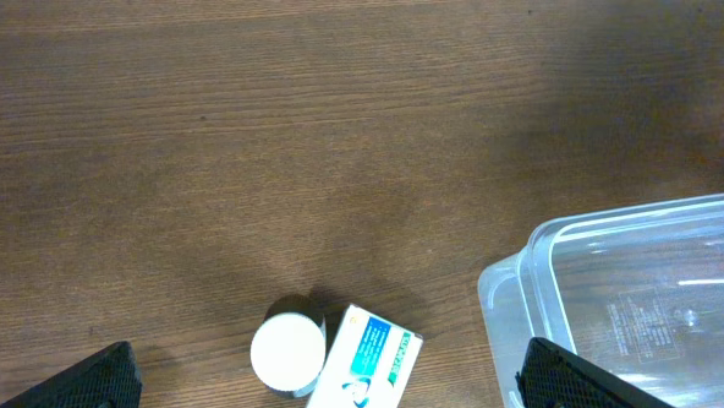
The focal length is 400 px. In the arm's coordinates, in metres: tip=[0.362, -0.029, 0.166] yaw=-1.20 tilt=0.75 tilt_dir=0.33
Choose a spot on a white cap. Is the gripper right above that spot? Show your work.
White cap: at (288, 343)
Where the gripper would land: (324, 353)
Gap right in the image ≈ -0.015 m
Gap up in the image ≈ 0.004 m
Image right, in the arm's axes = (cos(yaw), sin(yaw)) = (cos(-1.20), sin(-1.20)) = (0.362, -0.932)
Image up, in the arm's axes = (-sin(yaw), cos(yaw)) = (0.932, 0.362)
Move = gap right * image right + gap up * image up = -0.015 * (0.362, -0.932) + 0.004 * (0.932, 0.362) = (-0.002, 0.015) m
Target = tip + move = (0.362, -0.029) + (-0.002, 0.015) = (0.360, -0.014) m
Distance to move = sqrt((-0.002)^2 + 0.015^2) = 0.015 m
Lined up (within 0.02 m)? 0.015 < 0.02, so yes
